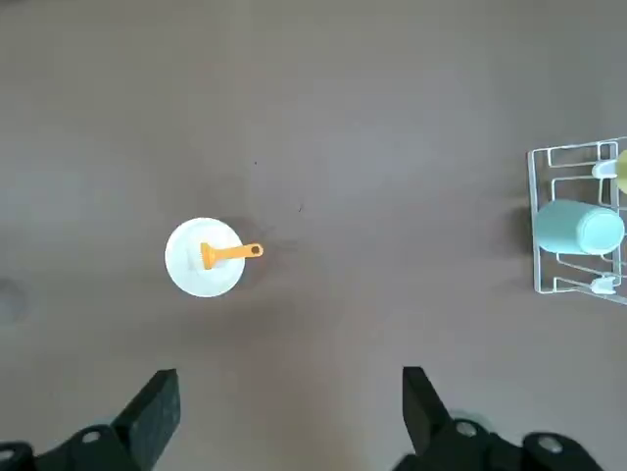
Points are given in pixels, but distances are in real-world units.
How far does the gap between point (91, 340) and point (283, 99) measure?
1.652 feet

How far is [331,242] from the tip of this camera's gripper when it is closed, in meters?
0.46

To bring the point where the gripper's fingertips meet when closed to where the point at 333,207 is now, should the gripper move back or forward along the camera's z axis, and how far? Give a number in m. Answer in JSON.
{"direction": "forward", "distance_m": 0.449}

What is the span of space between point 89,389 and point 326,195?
0.51 meters

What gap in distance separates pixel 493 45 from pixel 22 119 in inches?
29.18

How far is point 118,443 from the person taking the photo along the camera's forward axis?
3.72 inches

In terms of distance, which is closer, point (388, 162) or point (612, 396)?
point (388, 162)

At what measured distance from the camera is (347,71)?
1.915 ft

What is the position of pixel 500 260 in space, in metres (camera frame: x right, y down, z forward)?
(0.301, 0.038, 0.614)

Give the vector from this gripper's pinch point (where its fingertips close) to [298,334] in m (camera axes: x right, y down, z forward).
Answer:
(-0.018, 0.105, 0.470)

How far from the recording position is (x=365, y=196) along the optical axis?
60.3cm

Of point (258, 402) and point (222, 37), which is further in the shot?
point (258, 402)

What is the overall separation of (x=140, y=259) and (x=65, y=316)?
16.1 centimetres

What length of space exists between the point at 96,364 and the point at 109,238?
0.700ft

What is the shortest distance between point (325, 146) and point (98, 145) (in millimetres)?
358

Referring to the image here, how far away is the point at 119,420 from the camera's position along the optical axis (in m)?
0.11

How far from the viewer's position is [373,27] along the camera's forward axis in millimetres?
578

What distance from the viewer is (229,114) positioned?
590 millimetres

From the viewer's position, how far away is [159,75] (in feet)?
1.91

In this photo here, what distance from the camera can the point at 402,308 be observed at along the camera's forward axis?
0.62m

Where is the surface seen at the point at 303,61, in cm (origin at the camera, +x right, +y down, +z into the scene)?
(-1.8, -27.1, 58.2)

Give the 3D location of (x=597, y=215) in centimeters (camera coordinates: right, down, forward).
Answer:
(33.6, -2.6, 44.7)

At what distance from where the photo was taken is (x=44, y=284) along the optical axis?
61.5 centimetres

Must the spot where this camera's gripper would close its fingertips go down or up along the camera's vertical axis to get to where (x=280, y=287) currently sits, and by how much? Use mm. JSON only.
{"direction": "down", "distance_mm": 28}
